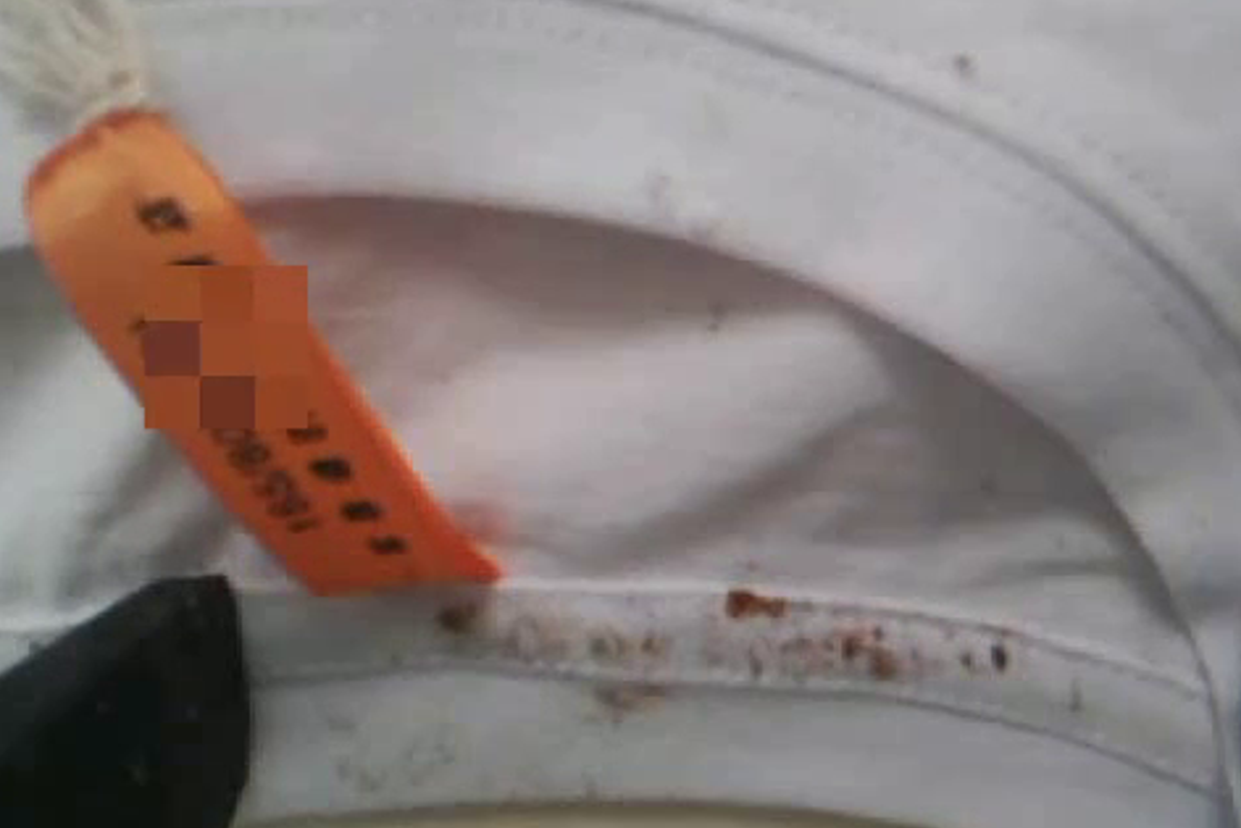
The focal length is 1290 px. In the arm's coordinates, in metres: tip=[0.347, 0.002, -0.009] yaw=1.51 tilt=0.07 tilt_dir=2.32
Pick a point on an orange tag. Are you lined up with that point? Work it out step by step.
Orange tag: at (235, 374)
Going straight down, the gripper lands at: (760, 649)
Offset right in the picture ≈ -0.042 m
Offset up in the picture ≈ 0.033 m
Picture right, in the arm's axes = (cos(yaw), sin(yaw)) = (cos(1.51), sin(1.51)) = (0.061, 0.998)
Picture up, in the arm's axes = (-sin(yaw), cos(yaw)) = (-0.998, 0.061)
Move = offset right · picture right + offset up · picture up = -0.042 · (0.061, 0.998) + 0.033 · (-0.998, 0.061) = (-0.035, -0.040) m
Goal = tip + move = (0.347, 0.002) + (-0.035, -0.040) = (0.312, -0.038) m
Length of the move = √((-0.035)² + (-0.040)²) = 0.053 m
Lined up (within 0.02 m)? 0.053 ≥ 0.02, so no
